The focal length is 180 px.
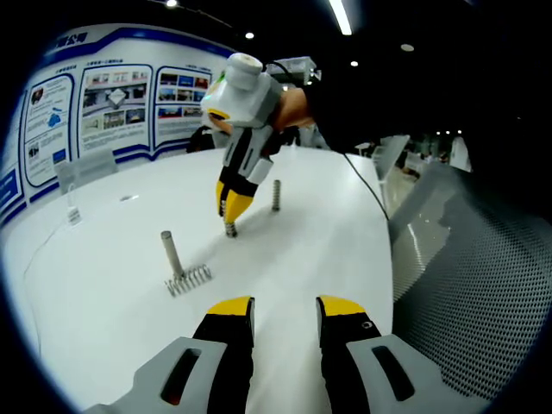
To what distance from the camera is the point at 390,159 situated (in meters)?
1.039

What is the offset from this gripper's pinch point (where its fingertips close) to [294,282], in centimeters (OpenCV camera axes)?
(1.1, 1.8, 7.4)

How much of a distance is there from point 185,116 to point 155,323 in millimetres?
2699

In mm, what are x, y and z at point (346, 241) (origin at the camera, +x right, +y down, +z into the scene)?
(101, 45, 268)

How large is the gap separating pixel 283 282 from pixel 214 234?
0.134 m

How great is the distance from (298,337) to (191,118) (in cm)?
280.4

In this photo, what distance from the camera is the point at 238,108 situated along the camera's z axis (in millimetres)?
158

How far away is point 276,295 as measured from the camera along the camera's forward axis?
171mm

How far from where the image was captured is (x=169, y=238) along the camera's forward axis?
0.498ft

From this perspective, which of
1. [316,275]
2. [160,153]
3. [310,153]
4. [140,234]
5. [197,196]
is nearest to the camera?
[316,275]

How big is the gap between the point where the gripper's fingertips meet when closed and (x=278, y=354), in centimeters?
5.5

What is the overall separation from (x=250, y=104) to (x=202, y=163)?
70.5 cm

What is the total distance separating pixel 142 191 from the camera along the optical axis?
423 millimetres

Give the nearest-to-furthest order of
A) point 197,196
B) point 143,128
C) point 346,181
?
point 197,196 < point 346,181 < point 143,128

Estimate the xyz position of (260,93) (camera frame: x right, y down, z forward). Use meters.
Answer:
(-0.021, -0.121, 0.159)

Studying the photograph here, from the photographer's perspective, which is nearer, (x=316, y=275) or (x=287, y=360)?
(x=287, y=360)

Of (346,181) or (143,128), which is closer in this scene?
(346,181)

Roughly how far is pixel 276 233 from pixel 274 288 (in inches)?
4.31

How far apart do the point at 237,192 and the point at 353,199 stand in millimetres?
324

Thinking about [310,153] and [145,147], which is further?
[145,147]

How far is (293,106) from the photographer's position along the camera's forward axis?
0.625 feet

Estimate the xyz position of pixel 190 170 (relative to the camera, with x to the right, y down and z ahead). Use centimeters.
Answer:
(-35.5, -16.3, 64.0)

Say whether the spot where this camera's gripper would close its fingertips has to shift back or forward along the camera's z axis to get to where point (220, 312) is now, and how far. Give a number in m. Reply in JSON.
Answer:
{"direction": "back", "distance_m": 0.032}

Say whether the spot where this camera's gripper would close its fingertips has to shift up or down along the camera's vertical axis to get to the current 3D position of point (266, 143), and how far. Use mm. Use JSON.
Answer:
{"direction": "up", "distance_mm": 134}

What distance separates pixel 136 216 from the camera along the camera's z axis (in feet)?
0.940

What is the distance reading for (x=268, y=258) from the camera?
0.738 ft

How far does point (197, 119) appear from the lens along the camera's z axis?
224.3 cm
